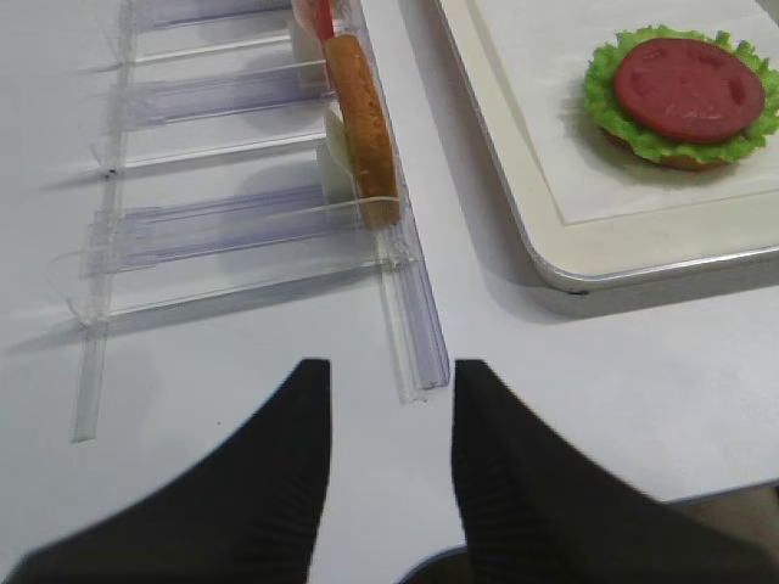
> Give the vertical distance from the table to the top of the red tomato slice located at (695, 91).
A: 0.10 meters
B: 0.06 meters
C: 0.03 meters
C
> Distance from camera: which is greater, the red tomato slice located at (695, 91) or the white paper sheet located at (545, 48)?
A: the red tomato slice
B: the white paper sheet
B
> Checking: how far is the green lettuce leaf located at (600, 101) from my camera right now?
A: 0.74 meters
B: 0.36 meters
B
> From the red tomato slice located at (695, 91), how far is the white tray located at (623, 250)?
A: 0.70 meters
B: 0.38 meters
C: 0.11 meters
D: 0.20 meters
C
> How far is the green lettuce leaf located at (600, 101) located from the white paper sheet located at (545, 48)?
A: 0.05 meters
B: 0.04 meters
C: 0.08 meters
C
